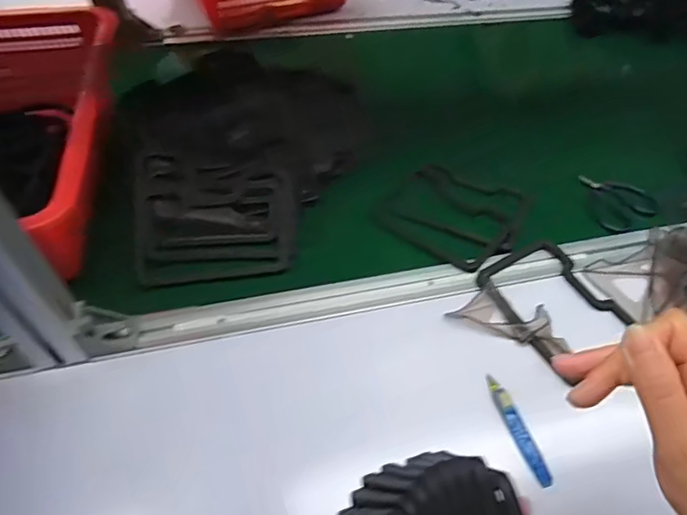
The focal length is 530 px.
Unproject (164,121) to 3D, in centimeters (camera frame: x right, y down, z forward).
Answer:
(-18.7, -14.8, 60.7)

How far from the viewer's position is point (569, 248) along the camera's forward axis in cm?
56.4

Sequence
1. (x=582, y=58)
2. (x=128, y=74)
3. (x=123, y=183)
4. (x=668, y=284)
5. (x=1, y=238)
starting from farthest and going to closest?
(x=582, y=58) > (x=128, y=74) > (x=123, y=183) > (x=668, y=284) > (x=1, y=238)

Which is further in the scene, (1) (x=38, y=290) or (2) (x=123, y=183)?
(2) (x=123, y=183)

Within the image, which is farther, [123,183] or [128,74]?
[128,74]

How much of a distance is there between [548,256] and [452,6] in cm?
57.6

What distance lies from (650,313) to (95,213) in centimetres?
59.2

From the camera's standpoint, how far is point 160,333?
520 mm

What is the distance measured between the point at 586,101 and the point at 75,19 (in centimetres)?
108.2

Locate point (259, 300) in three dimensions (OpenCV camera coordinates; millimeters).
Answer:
(-78, 42, 546)

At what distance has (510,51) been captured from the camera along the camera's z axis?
128.3cm

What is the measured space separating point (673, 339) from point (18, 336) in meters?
0.471

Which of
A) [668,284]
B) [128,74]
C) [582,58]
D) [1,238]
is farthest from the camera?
[582,58]

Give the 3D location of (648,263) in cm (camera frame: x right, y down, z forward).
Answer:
(33.3, 0.6, 53.8)

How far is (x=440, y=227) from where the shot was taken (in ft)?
1.963

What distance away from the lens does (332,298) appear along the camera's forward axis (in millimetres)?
547

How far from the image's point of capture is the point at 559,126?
1.319 metres

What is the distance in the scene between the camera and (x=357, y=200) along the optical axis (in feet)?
1.998

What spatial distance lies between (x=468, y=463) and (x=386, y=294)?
27.2cm

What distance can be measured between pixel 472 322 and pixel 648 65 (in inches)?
38.05

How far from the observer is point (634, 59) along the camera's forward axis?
1124 millimetres

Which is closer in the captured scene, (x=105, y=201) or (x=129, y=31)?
(x=105, y=201)

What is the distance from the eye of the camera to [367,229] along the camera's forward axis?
0.614 meters
